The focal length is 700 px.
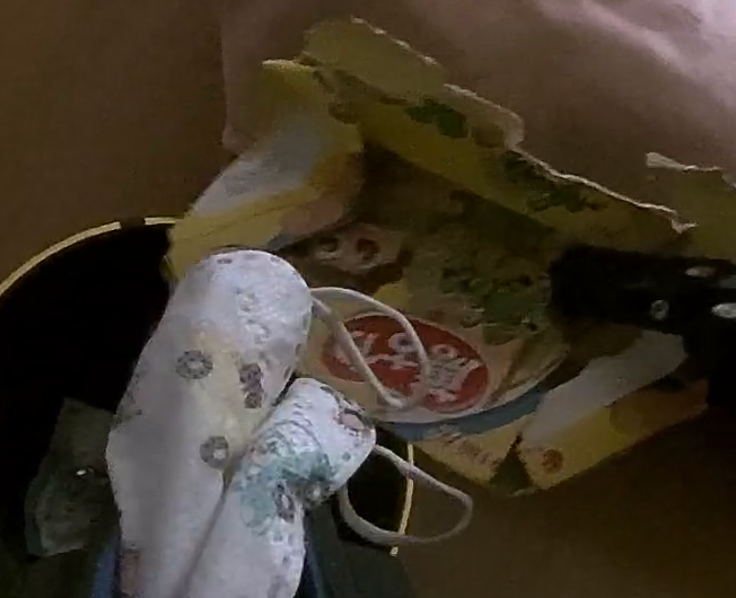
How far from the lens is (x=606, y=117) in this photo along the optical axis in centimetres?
31.9

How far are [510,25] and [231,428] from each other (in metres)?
0.275

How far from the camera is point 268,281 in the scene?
118 mm

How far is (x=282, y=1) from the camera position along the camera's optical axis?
359mm

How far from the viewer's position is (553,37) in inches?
12.12

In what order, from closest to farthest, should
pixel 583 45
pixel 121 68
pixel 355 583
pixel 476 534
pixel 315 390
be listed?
1. pixel 355 583
2. pixel 315 390
3. pixel 583 45
4. pixel 476 534
5. pixel 121 68

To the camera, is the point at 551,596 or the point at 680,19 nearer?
the point at 680,19

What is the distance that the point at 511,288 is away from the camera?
187mm

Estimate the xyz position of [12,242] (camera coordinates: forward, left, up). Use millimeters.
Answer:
(520, 291, 50)

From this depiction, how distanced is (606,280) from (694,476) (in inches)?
23.76

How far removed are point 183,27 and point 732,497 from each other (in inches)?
30.59

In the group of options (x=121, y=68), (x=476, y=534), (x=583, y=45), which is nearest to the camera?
(x=583, y=45)

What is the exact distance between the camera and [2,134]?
0.551 metres

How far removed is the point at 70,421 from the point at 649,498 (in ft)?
1.752

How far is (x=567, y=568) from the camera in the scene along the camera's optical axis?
22.39 inches

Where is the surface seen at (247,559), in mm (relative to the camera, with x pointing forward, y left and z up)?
(86, 15, -34)

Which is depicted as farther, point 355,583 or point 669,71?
point 669,71

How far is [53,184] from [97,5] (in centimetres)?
23.1

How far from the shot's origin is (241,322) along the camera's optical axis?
10.9 centimetres

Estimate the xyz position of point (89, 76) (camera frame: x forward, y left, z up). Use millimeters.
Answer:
(607, 259, 220)

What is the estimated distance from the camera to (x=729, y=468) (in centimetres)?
69.2

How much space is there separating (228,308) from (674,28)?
314 millimetres

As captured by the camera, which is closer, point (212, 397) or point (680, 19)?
point (212, 397)
